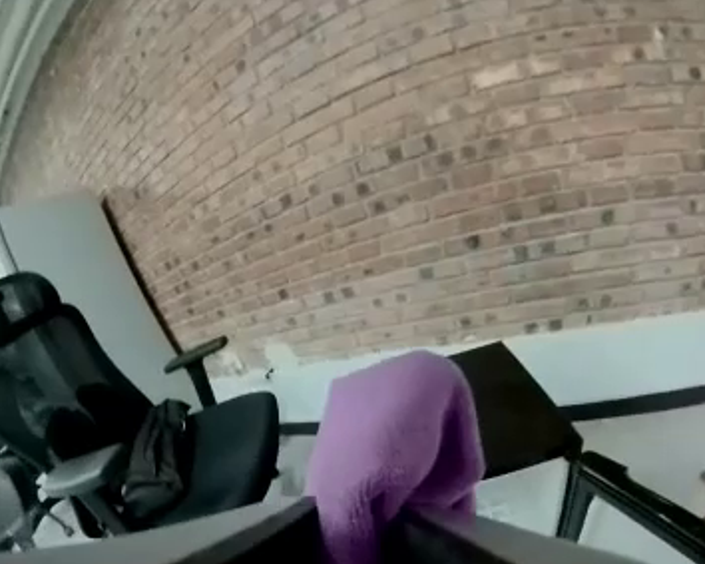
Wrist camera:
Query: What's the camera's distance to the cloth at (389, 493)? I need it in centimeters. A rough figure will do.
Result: 7
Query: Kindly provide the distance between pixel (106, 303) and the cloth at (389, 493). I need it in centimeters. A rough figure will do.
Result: 152
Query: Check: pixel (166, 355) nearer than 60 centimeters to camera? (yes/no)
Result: no
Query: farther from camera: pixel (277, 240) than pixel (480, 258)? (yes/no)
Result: yes
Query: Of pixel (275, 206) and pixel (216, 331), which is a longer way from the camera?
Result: pixel (216, 331)
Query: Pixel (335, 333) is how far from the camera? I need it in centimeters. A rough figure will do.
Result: 109
